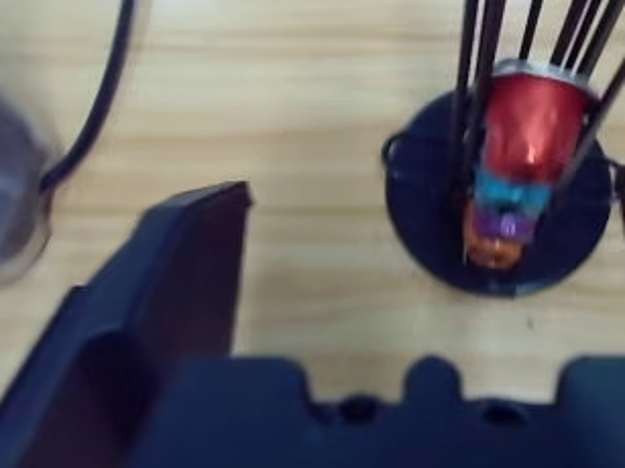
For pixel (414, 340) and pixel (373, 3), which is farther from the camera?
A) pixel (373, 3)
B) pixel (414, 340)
A
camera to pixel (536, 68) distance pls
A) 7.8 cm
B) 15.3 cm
B
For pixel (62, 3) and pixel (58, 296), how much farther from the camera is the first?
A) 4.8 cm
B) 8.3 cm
A
